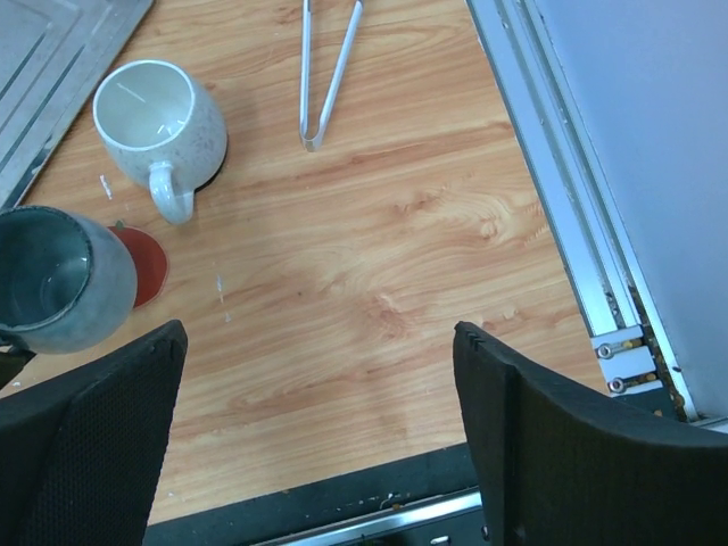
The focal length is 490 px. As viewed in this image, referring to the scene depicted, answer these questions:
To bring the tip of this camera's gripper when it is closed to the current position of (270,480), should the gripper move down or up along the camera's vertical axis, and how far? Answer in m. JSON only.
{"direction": "down", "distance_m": 0.148}

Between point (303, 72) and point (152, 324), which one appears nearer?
point (152, 324)

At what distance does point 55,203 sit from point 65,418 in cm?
43.1

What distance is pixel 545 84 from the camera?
0.48 m

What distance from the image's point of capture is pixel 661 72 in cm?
38.5

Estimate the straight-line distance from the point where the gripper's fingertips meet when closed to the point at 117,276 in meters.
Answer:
0.23

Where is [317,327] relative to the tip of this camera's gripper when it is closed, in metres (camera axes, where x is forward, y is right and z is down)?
(0.265, -0.026, 0.027)

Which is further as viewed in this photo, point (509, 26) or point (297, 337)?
point (509, 26)

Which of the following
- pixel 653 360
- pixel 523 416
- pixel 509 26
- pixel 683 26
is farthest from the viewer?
pixel 509 26

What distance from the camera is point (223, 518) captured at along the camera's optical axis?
391 millimetres

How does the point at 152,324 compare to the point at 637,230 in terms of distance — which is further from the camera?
the point at 637,230

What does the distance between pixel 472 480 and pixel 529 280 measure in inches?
6.80

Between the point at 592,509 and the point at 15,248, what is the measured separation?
0.36m

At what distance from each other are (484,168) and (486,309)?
128mm

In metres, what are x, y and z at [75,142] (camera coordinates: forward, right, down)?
(0.445, -0.272, -0.123)

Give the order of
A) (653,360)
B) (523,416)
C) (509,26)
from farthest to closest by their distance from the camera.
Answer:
(509,26)
(653,360)
(523,416)

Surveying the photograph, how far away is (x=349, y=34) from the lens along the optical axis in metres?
0.45

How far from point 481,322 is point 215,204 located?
25.5cm

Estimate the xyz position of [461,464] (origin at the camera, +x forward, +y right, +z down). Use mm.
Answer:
(403, 79, 156)

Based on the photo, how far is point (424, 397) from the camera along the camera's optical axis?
40.4 cm

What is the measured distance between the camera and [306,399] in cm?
40.2

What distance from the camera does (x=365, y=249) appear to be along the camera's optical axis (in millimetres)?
428

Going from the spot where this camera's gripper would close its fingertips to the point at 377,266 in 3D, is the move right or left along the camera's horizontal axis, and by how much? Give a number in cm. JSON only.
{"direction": "right", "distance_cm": 2.4}

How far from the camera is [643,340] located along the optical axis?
17.38 inches

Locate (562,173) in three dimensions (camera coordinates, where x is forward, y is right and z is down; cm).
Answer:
(47.0, 18.7, -9.4)

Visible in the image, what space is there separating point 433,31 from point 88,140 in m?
0.35

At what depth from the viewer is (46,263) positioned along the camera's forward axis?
0.34 m
